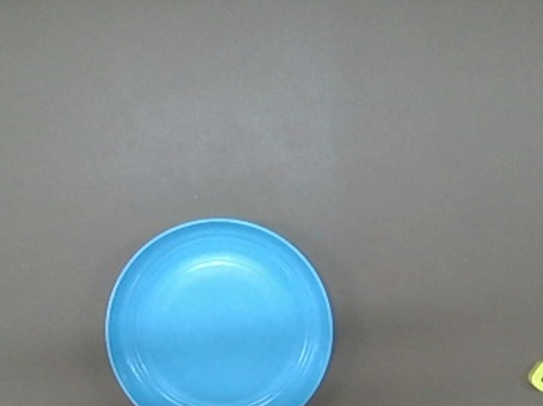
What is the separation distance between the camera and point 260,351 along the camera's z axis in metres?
0.546

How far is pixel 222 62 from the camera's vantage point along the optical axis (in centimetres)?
55.6

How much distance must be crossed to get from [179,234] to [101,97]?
0.463 ft

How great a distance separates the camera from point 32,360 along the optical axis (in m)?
0.540

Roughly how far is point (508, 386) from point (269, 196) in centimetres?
27.8

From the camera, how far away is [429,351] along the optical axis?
56.0cm

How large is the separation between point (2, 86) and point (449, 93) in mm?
396

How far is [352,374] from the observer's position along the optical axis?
1.822 feet

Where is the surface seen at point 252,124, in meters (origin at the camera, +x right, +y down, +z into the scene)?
(-0.018, -0.068, 0.556)

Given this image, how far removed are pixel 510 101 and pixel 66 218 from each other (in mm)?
408

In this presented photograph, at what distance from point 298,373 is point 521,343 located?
0.674ft

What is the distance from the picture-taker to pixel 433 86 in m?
0.566

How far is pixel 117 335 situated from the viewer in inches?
20.78

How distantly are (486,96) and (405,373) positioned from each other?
25.7cm

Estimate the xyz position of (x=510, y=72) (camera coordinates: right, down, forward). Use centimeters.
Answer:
(20.9, -11.3, 57.0)

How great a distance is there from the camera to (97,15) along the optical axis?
551 mm

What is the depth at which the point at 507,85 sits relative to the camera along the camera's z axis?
56.9 centimetres

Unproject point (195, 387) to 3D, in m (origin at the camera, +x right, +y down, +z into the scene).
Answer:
(-0.069, 0.167, 0.542)
